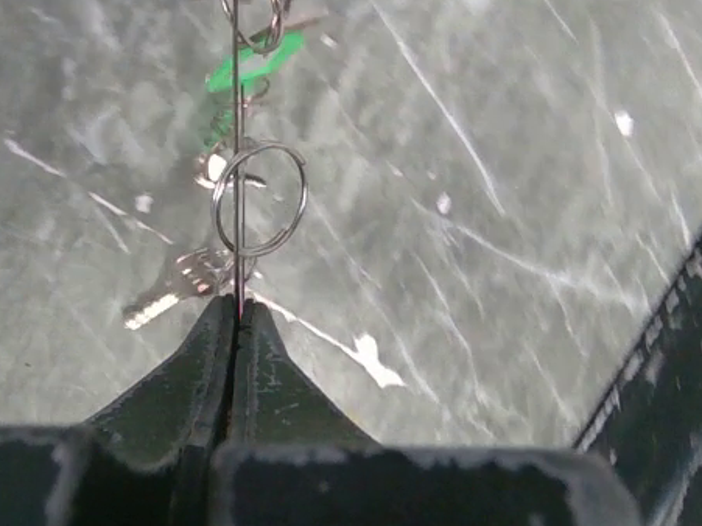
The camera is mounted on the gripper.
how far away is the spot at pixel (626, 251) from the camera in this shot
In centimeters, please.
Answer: 36.7 centimeters
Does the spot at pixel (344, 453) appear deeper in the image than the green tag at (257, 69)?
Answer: No
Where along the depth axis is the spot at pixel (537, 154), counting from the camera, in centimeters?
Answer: 34.4 centimeters
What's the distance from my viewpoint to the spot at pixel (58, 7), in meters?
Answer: 0.265 meters
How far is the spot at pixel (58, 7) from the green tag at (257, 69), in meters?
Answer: 0.088 meters
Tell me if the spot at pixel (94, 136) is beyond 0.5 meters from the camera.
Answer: No
